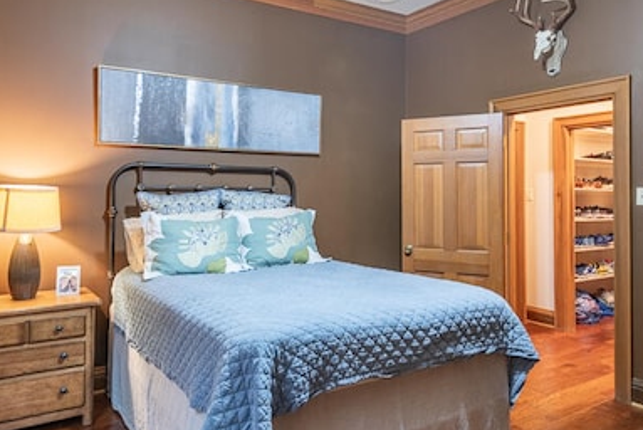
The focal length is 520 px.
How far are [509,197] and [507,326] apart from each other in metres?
2.01

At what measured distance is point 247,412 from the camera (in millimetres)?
1689

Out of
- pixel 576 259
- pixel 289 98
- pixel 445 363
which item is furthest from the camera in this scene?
pixel 576 259

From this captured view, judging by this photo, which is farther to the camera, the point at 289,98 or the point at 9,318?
the point at 289,98

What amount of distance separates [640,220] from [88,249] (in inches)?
136

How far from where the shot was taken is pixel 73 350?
2771mm

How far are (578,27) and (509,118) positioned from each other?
2.64 ft

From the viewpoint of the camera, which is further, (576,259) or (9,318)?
(576,259)

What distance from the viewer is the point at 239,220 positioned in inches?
129

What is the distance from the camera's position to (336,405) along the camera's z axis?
6.51ft

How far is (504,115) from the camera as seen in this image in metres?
4.03

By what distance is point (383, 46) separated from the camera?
4.68m

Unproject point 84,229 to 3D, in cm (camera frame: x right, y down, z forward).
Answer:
(-152, 9, 326)

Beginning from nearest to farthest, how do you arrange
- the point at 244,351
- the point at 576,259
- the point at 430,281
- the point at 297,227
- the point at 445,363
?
the point at 244,351 → the point at 445,363 → the point at 430,281 → the point at 297,227 → the point at 576,259

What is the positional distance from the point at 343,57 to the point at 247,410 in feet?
11.2

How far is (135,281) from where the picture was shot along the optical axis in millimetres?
2830

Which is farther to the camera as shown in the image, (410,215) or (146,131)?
(410,215)

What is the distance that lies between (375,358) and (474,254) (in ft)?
7.62

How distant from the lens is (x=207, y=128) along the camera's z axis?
3.70 meters

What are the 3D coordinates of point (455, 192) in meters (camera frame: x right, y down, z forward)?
(1.05, -0.19, 4.16)

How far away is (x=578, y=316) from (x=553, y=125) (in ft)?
6.34

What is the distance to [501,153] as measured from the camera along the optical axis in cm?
395

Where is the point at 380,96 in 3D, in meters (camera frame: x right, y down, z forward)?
(0.53, -1.08, 4.68)
